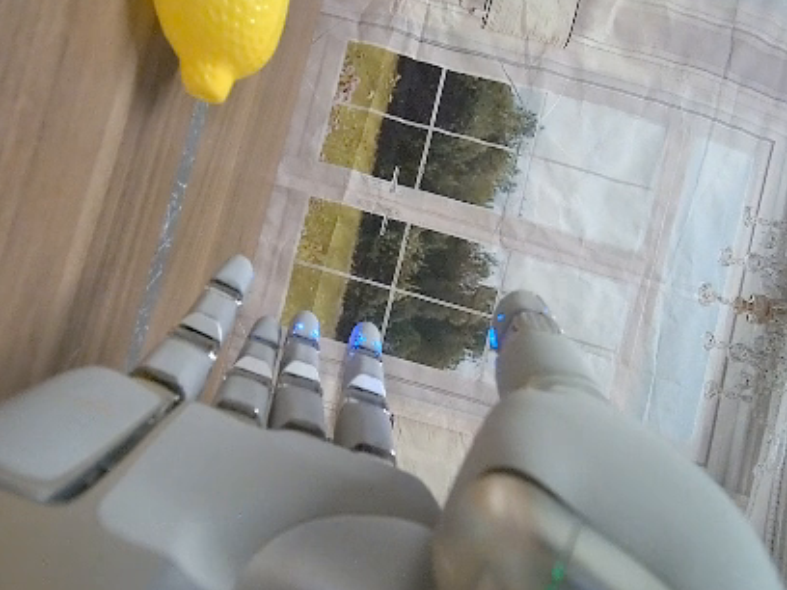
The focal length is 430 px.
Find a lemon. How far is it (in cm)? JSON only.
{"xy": [222, 4], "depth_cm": 17.1}
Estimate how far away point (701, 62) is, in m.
0.536
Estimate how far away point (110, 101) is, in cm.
17.7
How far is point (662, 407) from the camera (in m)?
0.532
